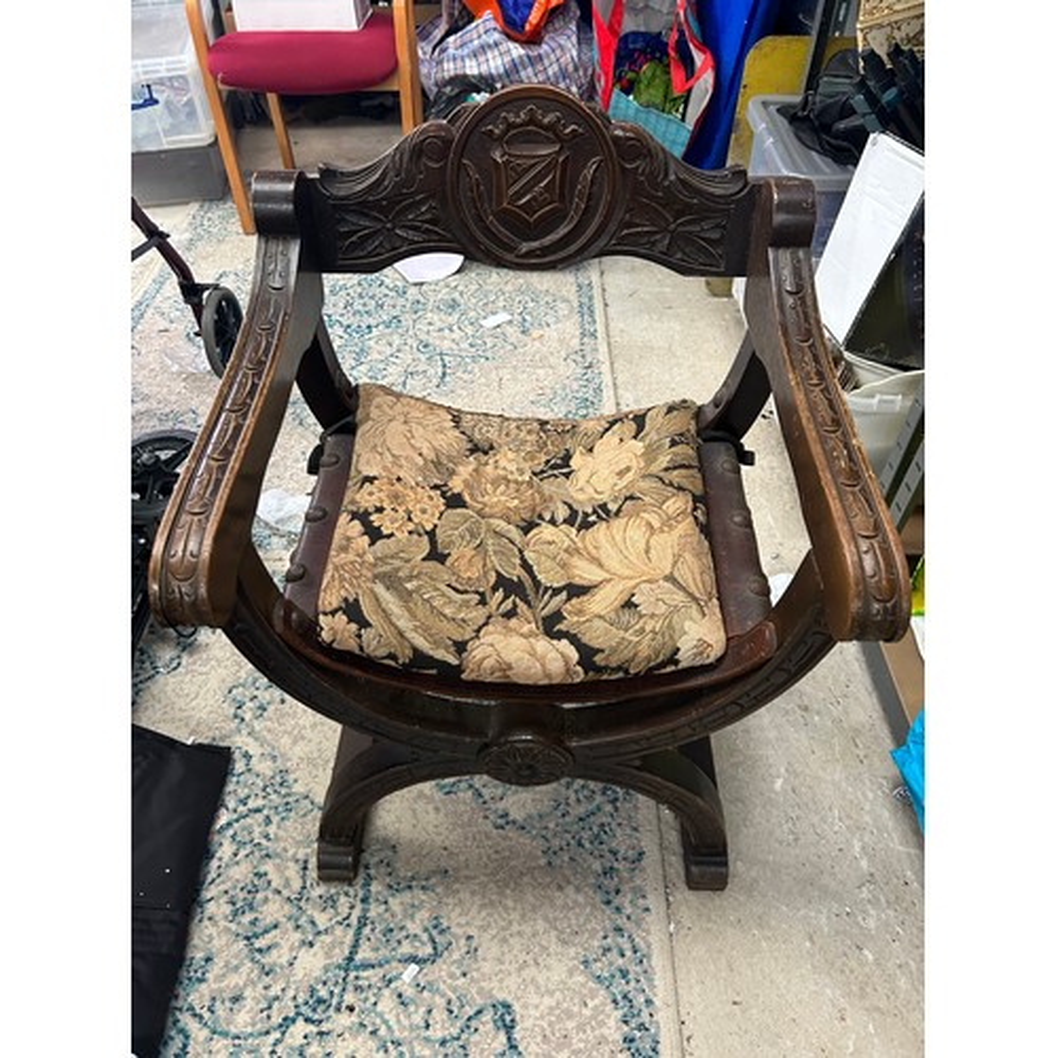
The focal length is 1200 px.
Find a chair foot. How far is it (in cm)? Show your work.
Pixel: (703, 866)
Edge pixels: (680, 828), (720, 889)
Span in the image = √((720 - 680)² + (889 - 828)²) = 73 px
True span ≈ 9.2 cm
Depth = focal length · true span / span in the image = 1200 · 9.2 / 73 = 151.2 cm
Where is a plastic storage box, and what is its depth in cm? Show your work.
Pixel: (796, 161)
Edge pixels: (752, 100), (834, 219)
Span in the image = √((834 - 752)² + (219 - 100)²) = 145 px
True span ≈ 25.7 cm
Depth = focal length · true span / span in the image = 1200 · 25.7 / 145 = 212.7 cm
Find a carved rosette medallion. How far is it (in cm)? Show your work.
Pixel: (534, 180)
Edge pixels: (466, 119), (602, 240)
Span in the image = √((602 - 466)² + (240 - 119)²) = 182 px
True span ≈ 19.6 cm
Depth = focal length · true span / span in the image = 1200 · 19.6 / 182 = 129.2 cm
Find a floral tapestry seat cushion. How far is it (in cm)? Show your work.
Pixel: (521, 542)
Edge pixels: (335, 534), (712, 559)
Span in the image = √((712 - 335)² + (559 - 534)²) = 378 px
True span ≈ 42.7 cm
Depth = focal length · true span / span in the image = 1200 · 42.7 / 378 = 135.6 cm
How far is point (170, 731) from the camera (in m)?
1.67
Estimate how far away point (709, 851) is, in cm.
149.9
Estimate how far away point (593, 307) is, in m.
2.49
